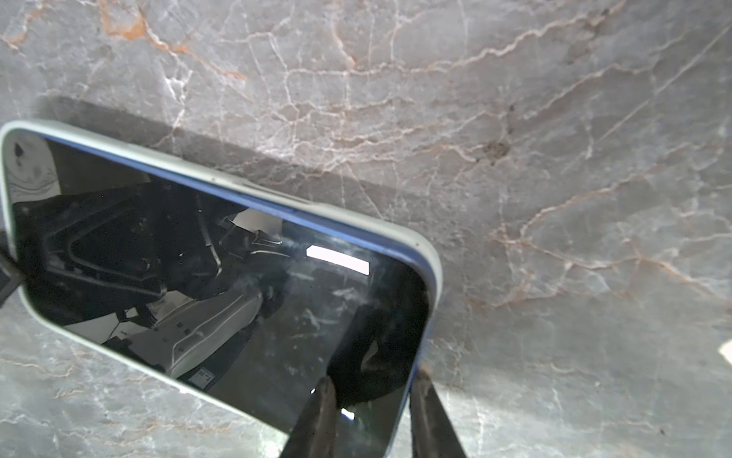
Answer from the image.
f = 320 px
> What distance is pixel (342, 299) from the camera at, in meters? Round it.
0.10 m
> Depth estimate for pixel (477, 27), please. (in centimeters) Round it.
8 cm
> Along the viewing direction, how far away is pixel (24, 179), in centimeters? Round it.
11 cm
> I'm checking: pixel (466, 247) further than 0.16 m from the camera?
No
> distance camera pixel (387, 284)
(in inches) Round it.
4 in
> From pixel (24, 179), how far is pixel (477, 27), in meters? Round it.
0.15 m
